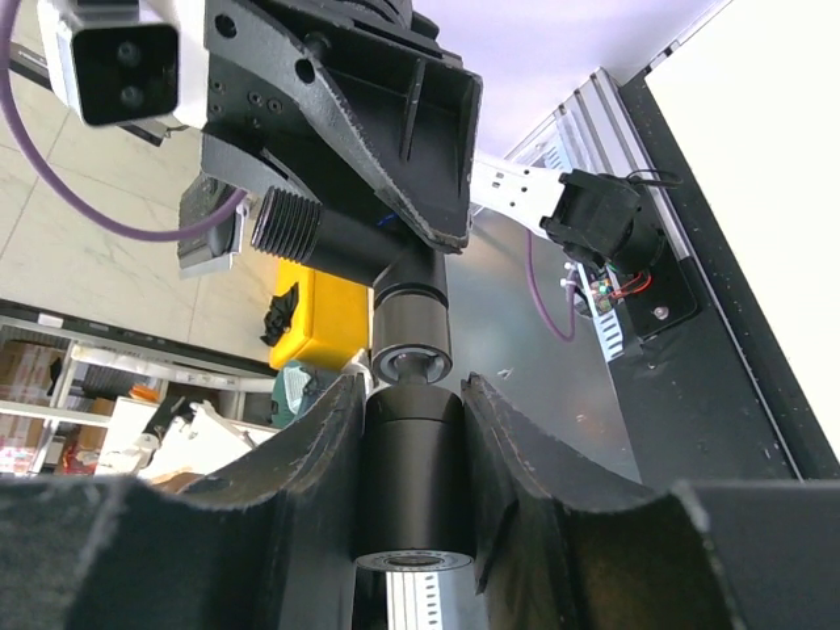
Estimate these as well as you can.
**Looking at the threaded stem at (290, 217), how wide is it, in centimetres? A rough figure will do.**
About 2 centimetres

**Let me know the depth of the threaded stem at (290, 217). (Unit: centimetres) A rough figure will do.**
About 15 centimetres

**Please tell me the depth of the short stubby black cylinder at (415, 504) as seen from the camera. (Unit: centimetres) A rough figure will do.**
About 10 centimetres

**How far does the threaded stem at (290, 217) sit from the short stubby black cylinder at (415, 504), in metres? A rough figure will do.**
About 0.09 metres

